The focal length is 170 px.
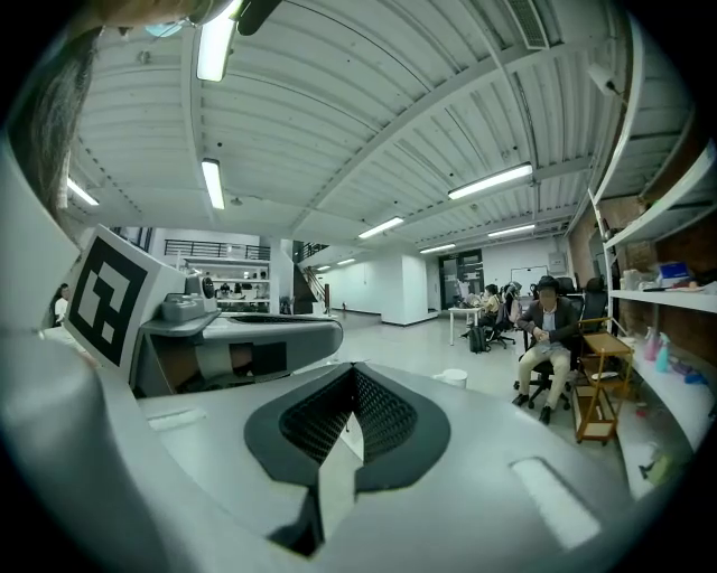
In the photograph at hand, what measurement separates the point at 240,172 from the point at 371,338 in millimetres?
4258

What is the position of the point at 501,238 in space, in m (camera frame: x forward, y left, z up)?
(4.351, -4.646, 1.368)

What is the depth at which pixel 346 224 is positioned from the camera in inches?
164.54

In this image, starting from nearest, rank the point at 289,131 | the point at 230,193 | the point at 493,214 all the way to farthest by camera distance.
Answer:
1. the point at 289,131
2. the point at 230,193
3. the point at 493,214

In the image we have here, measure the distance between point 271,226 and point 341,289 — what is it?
3579mm

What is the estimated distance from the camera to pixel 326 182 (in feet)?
8.20

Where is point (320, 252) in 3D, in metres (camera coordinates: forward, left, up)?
(5.783, 1.198, 1.024)

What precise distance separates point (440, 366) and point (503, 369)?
36.34 inches

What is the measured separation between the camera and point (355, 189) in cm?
271.9

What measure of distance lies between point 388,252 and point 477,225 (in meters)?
2.95

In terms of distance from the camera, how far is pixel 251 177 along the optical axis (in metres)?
2.12

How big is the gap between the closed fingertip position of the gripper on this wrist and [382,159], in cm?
256.9

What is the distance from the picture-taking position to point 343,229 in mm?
4589

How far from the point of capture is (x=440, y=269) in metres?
5.90

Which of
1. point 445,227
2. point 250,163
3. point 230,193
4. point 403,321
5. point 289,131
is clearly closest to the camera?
point 289,131

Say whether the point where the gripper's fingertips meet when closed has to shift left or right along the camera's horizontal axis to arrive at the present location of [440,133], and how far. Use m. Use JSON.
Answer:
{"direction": "right", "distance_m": 0.994}

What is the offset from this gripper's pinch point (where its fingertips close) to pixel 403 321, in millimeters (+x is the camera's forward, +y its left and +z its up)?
(5230, -1582, -1252)

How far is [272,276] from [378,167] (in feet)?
10.75

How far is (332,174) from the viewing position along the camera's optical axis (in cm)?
228.3

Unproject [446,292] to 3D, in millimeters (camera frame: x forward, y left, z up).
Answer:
(5702, -3286, -394)

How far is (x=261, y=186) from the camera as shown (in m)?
2.40

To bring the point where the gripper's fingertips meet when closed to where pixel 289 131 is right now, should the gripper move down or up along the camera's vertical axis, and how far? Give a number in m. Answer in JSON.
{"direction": "up", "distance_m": 1.721}

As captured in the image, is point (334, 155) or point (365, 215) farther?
point (365, 215)

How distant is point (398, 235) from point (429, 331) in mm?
2974

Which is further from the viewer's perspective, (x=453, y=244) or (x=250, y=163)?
(x=453, y=244)

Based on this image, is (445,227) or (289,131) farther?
(445,227)

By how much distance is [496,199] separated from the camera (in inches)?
104.43
